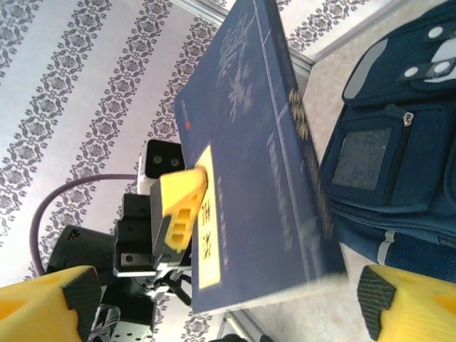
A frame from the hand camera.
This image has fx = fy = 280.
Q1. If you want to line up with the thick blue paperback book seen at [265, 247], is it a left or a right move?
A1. right

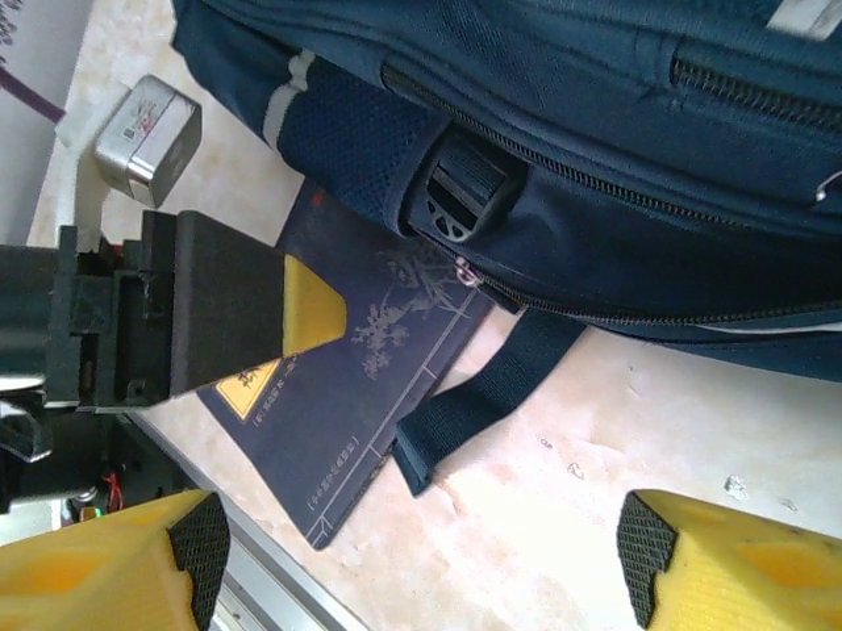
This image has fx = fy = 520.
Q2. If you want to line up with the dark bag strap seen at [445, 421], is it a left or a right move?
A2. right

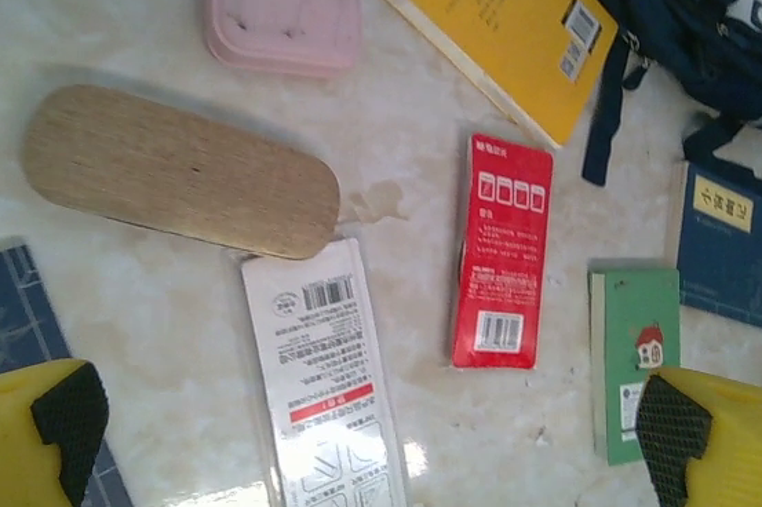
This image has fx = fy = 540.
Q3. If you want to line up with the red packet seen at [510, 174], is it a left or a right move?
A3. right

